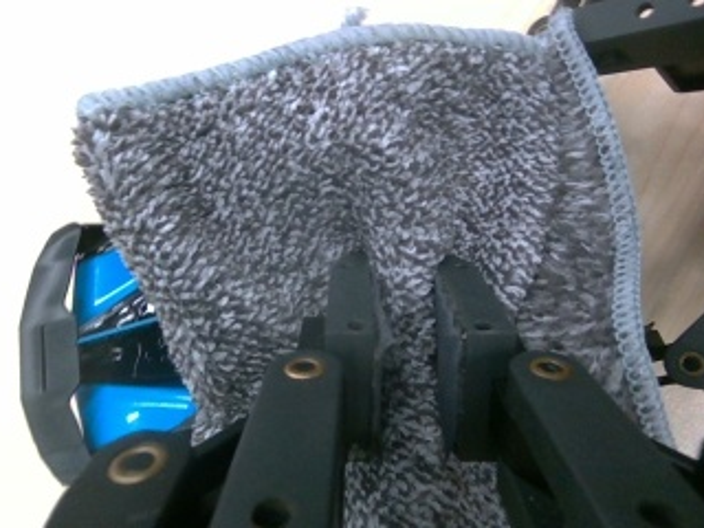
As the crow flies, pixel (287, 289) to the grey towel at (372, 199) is 2.6 cm.
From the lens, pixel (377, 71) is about 9.4 cm away.
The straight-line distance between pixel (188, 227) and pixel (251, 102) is 2.8 cm.
